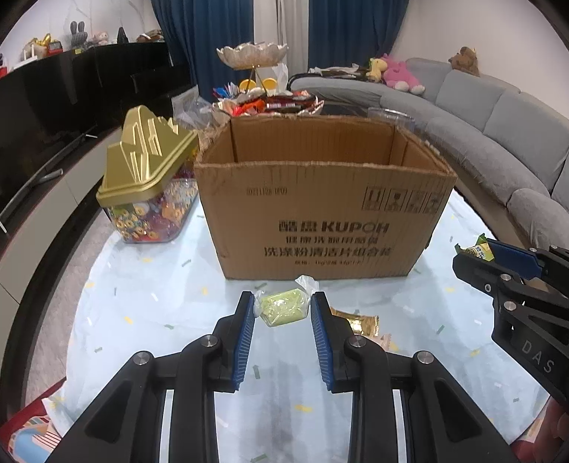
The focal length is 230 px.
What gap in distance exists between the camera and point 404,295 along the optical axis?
244mm

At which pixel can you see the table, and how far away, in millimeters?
(136, 304), 238 millimeters

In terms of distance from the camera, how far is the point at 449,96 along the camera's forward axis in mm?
1331

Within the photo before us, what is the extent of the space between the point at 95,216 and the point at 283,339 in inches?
58.01

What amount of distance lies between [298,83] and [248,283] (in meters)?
1.949

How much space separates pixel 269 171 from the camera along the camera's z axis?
166mm

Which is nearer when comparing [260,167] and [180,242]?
[260,167]

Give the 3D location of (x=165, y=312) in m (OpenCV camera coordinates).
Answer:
(-0.142, 0.095, 0.233)

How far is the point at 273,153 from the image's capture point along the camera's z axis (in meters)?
0.303

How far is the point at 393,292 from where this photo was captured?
0.248 metres

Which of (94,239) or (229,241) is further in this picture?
(94,239)

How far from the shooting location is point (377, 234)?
20.9 cm

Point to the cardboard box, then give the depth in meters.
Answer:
(322, 217), 0.196 meters

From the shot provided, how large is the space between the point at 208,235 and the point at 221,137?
5.90 inches

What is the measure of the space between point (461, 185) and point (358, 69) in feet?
5.370

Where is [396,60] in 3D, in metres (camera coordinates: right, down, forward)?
(1.326, -2.034, 1.908)

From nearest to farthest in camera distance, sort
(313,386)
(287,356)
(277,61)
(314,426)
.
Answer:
(314,426)
(313,386)
(287,356)
(277,61)

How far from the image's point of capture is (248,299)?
11.3cm

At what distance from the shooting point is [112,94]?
1.065 m
